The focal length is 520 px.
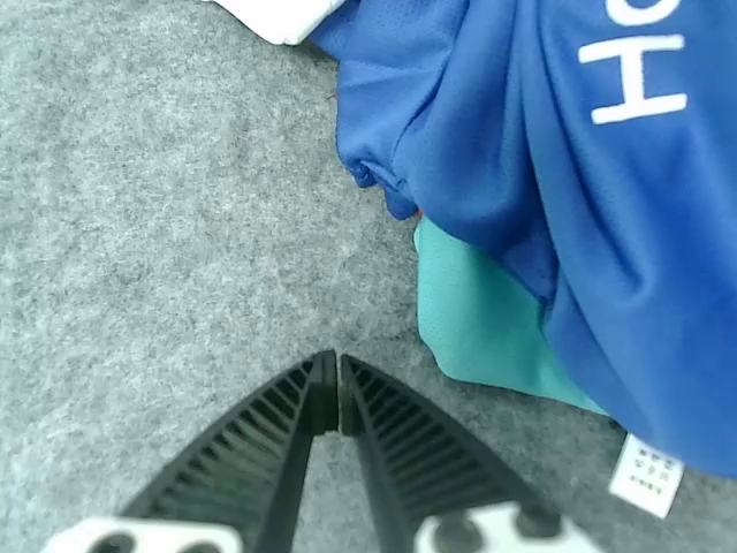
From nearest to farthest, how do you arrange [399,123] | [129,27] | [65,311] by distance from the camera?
[399,123], [65,311], [129,27]

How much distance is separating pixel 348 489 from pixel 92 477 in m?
0.072

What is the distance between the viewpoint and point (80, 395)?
153 mm

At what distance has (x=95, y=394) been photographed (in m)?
0.153

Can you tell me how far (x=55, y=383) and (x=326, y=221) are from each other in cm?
9.4

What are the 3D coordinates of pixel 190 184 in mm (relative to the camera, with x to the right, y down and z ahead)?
(-58, -31, 172)

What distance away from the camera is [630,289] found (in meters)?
0.111

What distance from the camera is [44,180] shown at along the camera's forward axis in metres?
0.173

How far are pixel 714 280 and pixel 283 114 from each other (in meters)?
0.136

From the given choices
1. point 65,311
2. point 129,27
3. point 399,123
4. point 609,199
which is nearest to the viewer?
point 609,199

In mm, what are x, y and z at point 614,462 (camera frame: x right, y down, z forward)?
(70, 52, 148)

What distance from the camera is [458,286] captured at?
143mm

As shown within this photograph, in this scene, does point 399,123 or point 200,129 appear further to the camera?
point 200,129

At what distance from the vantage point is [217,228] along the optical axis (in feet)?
0.552

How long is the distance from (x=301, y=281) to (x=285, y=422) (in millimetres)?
66

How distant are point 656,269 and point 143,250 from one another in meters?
0.144

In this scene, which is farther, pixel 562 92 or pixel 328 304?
pixel 328 304

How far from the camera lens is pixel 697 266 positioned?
109 mm

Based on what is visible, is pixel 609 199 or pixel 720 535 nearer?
pixel 609 199

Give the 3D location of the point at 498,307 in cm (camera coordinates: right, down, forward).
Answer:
(3.7, 0.8, 14.5)

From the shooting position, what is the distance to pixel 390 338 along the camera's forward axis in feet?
0.519

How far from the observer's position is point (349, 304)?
0.161 metres

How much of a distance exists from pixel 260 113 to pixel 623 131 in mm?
118
